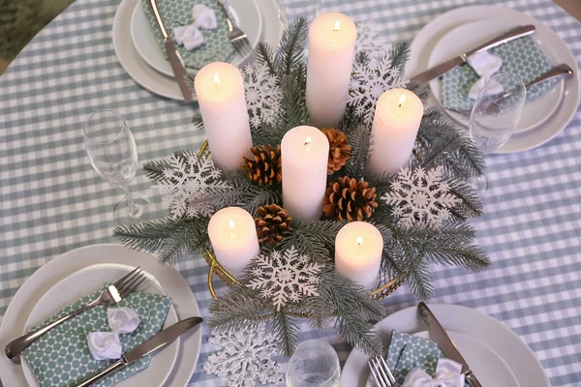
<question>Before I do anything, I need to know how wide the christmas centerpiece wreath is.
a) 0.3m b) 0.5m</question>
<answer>b</answer>
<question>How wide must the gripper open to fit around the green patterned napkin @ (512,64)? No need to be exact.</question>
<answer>0.1m</answer>
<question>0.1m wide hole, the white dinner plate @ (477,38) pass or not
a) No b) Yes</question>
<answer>a</answer>
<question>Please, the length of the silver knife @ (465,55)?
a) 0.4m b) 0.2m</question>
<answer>b</answer>
